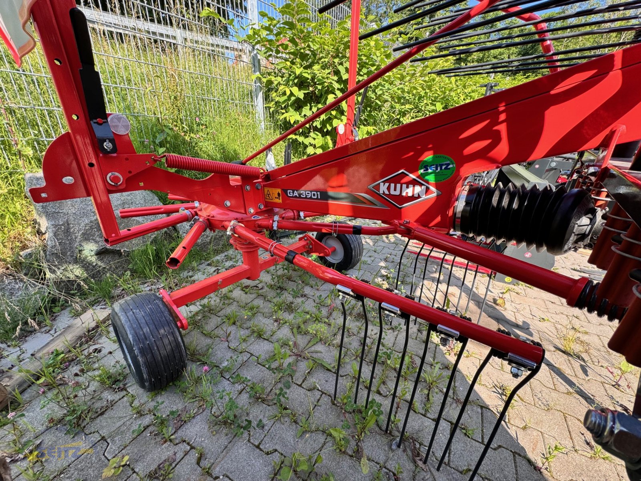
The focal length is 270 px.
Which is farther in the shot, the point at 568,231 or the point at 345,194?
the point at 345,194

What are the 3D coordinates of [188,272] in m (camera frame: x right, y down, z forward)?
(-1.53, 0.37, 3.19)

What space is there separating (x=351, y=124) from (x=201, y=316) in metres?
2.56

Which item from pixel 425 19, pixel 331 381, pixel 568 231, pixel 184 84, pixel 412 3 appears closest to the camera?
pixel 568 231

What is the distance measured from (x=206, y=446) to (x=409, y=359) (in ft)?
4.65

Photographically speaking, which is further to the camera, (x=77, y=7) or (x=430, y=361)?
(x=430, y=361)

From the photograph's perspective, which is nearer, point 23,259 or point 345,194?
point 345,194

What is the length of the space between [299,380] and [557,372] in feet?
6.24

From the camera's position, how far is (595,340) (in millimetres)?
2340

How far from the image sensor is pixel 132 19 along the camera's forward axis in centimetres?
355

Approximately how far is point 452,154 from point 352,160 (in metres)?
0.51

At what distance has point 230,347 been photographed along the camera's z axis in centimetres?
213

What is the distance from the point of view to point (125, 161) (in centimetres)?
153

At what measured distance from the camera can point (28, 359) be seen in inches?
78.8

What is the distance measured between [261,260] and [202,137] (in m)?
2.58

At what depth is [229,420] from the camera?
5.21 feet

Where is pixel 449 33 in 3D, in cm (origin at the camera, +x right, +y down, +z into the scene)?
(57, -92, 121)

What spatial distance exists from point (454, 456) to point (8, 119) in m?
4.64

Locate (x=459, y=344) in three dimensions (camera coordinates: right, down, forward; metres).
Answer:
(1.15, 0.86, 2.27)

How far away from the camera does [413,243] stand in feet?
13.6

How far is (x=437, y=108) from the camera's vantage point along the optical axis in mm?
7215

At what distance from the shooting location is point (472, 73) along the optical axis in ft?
6.79

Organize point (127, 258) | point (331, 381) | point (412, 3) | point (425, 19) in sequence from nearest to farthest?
point (412, 3) → point (331, 381) → point (127, 258) → point (425, 19)
